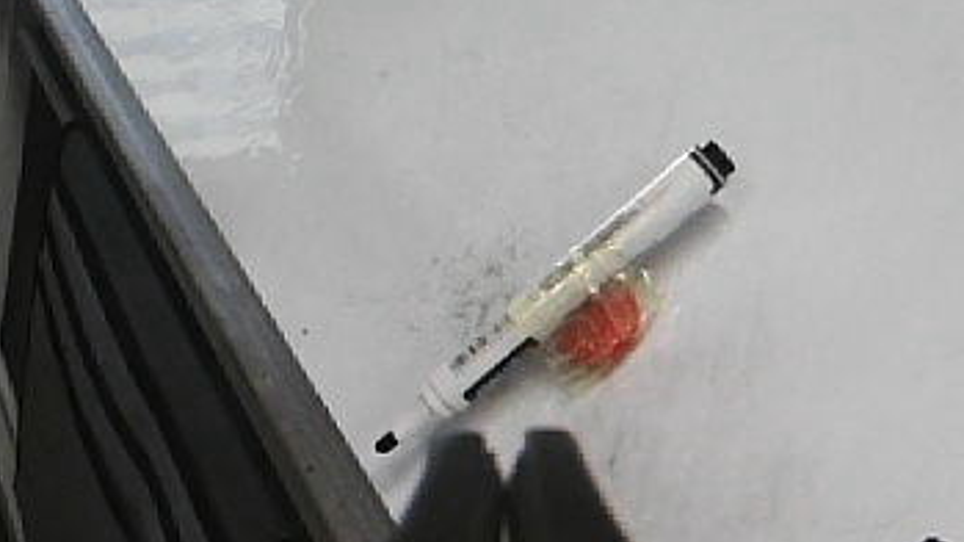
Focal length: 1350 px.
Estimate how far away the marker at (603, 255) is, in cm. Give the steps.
Real size ≈ 12.4 cm
Edges: (425, 408), (724, 153)
Size in pixels = √((724 − 425)² + (408 − 153)²) = 393 px
Depth = focal length × real size ÷ size in pixels = 1350 × 12.4 ÷ 393 = 42.6 cm
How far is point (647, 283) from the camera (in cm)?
41.7
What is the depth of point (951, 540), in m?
0.325
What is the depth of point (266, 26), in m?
0.620
